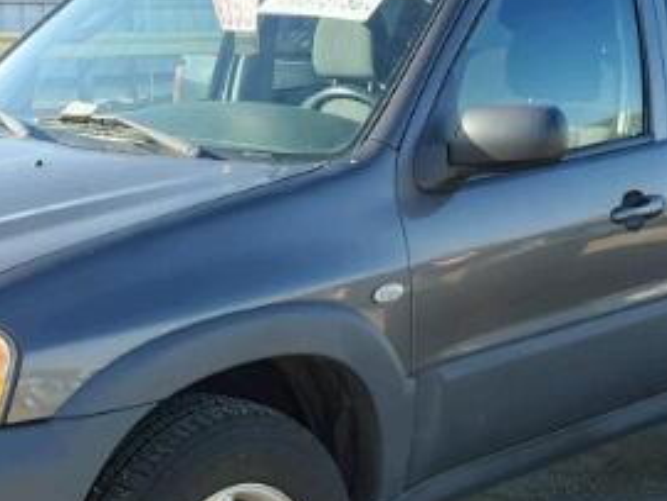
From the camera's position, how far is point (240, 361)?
2.93m

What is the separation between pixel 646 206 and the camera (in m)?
3.94

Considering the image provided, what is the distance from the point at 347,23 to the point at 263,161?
53cm

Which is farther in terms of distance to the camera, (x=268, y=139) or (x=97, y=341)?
(x=268, y=139)

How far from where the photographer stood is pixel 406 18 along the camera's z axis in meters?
3.62

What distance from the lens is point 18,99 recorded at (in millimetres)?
4068

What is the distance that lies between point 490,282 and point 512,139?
0.37 m

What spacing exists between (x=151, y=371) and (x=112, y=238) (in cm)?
29

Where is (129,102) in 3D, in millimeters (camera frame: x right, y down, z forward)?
(-545, -396, 3851)

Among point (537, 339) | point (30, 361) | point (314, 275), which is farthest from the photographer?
point (537, 339)

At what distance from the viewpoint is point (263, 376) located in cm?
325

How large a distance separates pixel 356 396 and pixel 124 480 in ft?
2.30

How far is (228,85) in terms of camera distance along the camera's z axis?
12.3 feet

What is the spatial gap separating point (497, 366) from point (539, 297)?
0.22 m

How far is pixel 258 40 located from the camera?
12.5 feet

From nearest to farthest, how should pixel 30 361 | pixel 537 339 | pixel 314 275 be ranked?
pixel 30 361 → pixel 314 275 → pixel 537 339

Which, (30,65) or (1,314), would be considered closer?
(1,314)

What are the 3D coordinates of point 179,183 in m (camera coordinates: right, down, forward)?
(-0.34, -0.15, 3.18)

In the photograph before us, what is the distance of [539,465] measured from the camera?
12.6 feet

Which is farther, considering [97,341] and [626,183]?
[626,183]

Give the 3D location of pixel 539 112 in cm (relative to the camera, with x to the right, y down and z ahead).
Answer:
(47, -32, 336)

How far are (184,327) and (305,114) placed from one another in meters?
0.89

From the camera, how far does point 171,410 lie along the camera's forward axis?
2.90 meters
